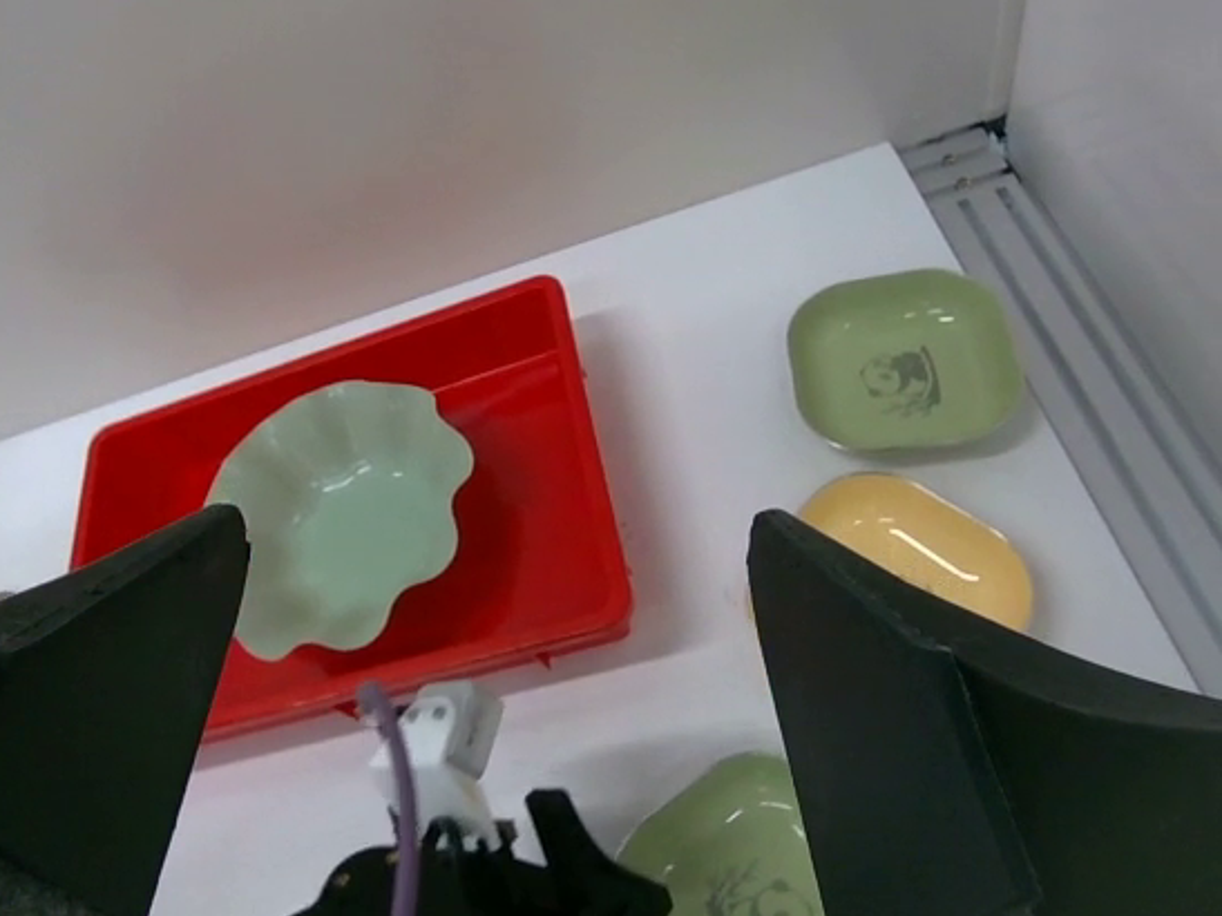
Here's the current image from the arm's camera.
Question: Is the small green plate at x=901, y=356 narrower than a width of 10 inches?
Answer: Yes.

Question: To place the tan plate at x=888, y=517 at the small green plate at x=901, y=356, would a person move it down or up in the picture?
Answer: Up.

Question: Which lateral direction should the tan plate at x=888, y=517 be displaced in so that it is horizontally centred in the frame, the camera remaining stationary?
Answer: Left.

